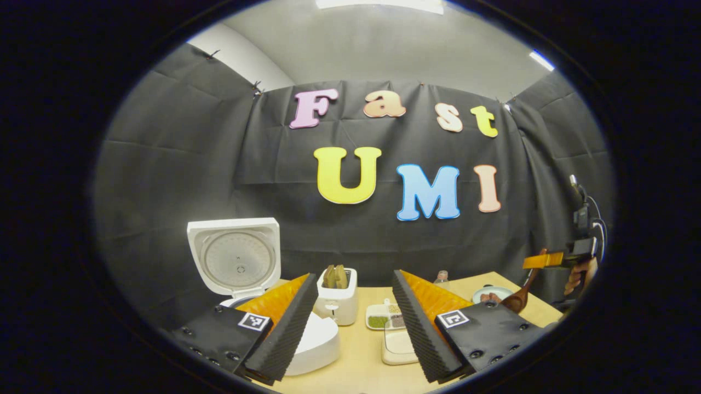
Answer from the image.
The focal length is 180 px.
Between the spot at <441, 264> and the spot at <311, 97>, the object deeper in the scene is the spot at <311, 97>.
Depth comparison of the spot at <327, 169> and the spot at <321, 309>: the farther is the spot at <327, 169>.
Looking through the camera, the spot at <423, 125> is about 86.2 centimeters away.
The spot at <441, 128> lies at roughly 84.8 centimeters from the camera.
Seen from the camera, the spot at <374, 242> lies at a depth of 86.9 centimeters.
